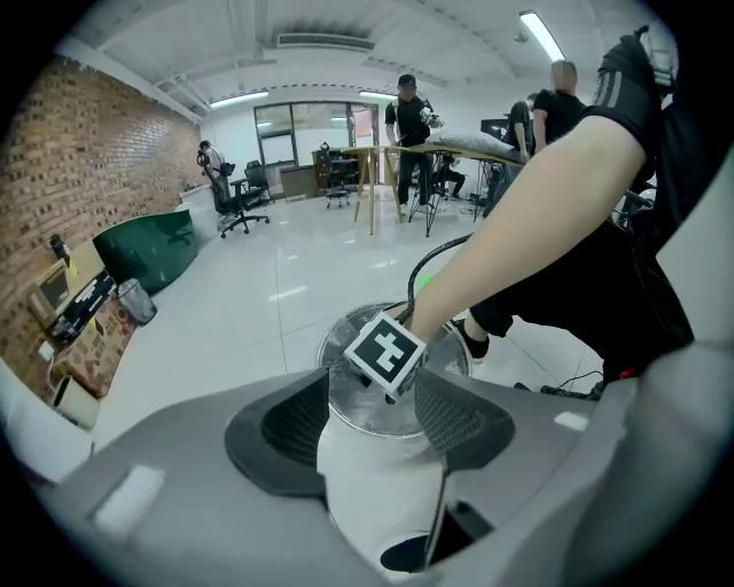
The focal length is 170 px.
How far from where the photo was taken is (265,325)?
0.697m

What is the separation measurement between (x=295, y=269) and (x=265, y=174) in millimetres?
4263

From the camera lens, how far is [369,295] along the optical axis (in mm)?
843

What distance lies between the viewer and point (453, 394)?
0.061 metres

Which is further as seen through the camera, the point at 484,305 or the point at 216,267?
the point at 216,267

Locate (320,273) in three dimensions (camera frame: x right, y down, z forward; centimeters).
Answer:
(-29.5, -9.4, 101.5)

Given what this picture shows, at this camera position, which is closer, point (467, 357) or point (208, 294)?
point (467, 357)

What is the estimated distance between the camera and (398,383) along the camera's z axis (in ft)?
0.558

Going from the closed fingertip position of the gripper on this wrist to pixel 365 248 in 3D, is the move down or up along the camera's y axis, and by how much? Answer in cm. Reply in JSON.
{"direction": "up", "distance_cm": 36.0}

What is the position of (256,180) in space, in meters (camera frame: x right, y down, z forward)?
(-2.752, -2.638, 3.355)

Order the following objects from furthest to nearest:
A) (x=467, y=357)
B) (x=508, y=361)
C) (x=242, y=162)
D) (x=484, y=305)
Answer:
(x=242, y=162)
(x=508, y=361)
(x=484, y=305)
(x=467, y=357)

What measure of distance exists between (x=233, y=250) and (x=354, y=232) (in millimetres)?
1220

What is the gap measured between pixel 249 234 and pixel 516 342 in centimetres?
253.5

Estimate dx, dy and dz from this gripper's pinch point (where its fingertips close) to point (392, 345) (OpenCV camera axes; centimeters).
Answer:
(1.8, 1.2, 8.2)

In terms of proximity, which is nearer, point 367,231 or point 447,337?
point 447,337

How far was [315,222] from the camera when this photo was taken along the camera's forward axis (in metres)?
1.889

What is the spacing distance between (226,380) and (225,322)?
33.3 centimetres

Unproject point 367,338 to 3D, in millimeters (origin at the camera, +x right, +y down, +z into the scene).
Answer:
(-3, 58, 196)

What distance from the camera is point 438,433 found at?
65 millimetres

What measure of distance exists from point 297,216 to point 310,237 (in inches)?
41.24

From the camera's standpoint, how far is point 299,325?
0.700 meters

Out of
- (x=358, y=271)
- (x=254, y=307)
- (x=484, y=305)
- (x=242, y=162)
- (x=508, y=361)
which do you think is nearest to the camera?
(x=484, y=305)

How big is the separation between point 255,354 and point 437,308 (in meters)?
0.682

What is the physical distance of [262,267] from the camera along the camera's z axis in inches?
43.58

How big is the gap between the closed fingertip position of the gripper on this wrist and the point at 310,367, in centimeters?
53.3

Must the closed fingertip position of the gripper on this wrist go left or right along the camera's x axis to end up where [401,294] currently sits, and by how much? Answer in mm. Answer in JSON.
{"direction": "right", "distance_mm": 150}

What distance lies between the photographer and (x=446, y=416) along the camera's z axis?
0.061 m
